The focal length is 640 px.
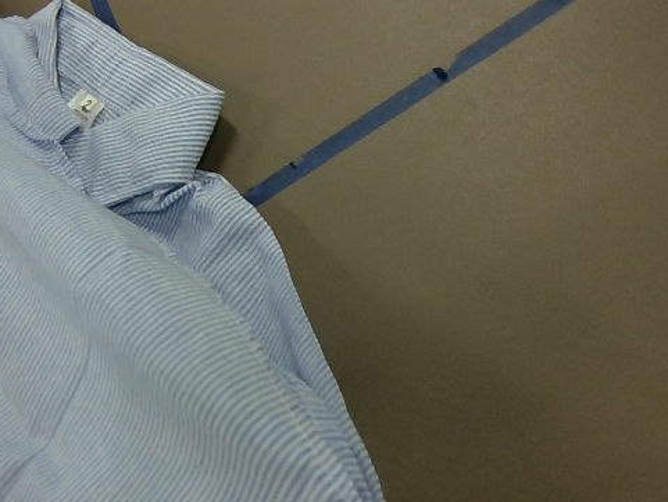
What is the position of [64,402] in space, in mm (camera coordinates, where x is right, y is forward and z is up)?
(-108, 256, -60)

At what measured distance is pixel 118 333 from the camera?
22.4 cm

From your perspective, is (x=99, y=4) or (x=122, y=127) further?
(x=99, y=4)

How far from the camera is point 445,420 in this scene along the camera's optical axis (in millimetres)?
226

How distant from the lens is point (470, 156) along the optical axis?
0.258 m

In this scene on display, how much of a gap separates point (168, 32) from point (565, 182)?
8.93 inches

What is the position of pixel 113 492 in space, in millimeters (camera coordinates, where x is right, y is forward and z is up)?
(-79, 232, -87)

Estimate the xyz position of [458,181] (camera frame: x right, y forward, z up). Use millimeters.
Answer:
(50, 256, 28)

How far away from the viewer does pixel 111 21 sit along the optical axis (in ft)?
1.200

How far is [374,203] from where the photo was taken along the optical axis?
0.266 metres

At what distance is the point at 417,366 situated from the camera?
236mm

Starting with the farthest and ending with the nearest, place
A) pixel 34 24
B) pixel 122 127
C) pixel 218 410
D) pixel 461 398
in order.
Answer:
1. pixel 34 24
2. pixel 122 127
3. pixel 461 398
4. pixel 218 410

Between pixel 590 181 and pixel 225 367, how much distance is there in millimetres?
146

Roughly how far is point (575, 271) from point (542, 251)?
14 millimetres

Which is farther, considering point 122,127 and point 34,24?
point 34,24

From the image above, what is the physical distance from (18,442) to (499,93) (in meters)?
0.242

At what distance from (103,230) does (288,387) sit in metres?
0.103

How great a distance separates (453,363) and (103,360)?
5.21 inches

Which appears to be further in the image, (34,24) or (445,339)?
(34,24)

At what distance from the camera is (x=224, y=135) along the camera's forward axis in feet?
1.002

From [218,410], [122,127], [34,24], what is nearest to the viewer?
[218,410]

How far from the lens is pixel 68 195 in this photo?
0.267 m

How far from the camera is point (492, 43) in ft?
0.893
